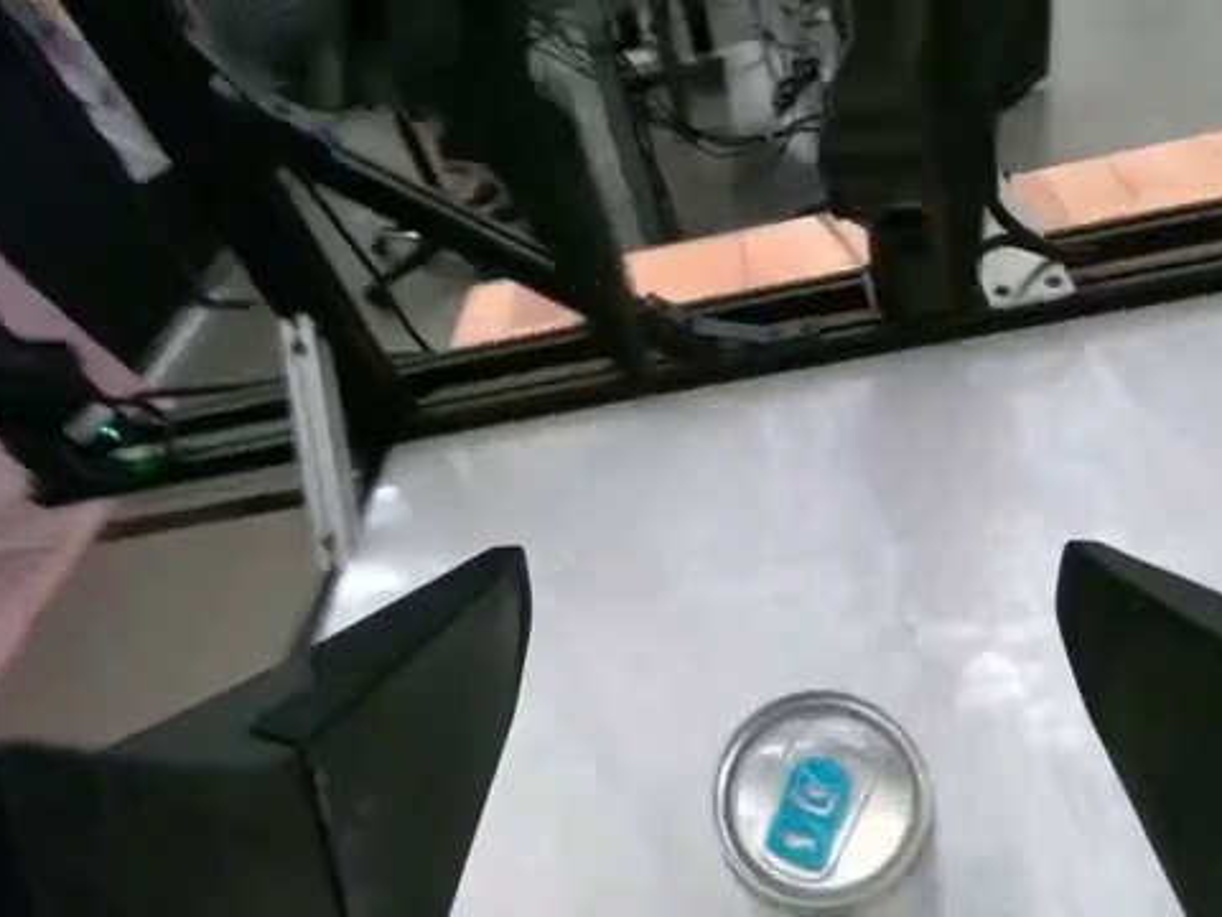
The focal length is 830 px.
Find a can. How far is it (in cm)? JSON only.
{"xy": [823, 798], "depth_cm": 18.9}
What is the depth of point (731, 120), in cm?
248.3
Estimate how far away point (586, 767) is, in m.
0.358
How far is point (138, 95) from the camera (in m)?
0.421
